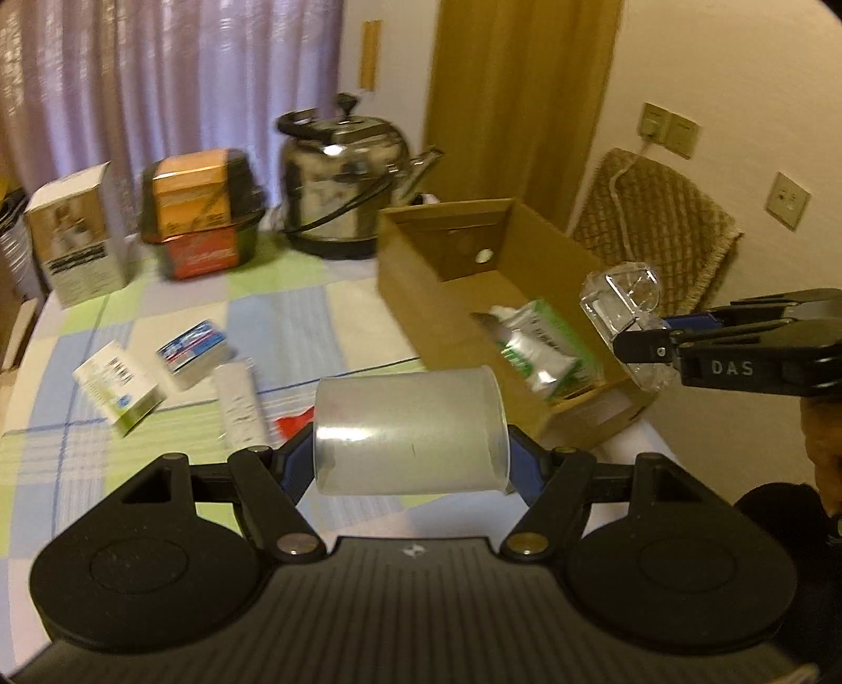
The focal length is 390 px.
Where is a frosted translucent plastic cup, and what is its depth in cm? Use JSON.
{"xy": [411, 432], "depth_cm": 13.0}
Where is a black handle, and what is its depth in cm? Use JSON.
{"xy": [358, 200], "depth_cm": 54.0}
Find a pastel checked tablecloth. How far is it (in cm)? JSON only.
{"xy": [295, 305], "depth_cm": 51.6}
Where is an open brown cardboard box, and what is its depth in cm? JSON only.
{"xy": [421, 295], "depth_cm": 40.9}
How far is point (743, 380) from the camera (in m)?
0.119
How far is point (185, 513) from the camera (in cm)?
6.1
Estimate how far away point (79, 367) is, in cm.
35.1
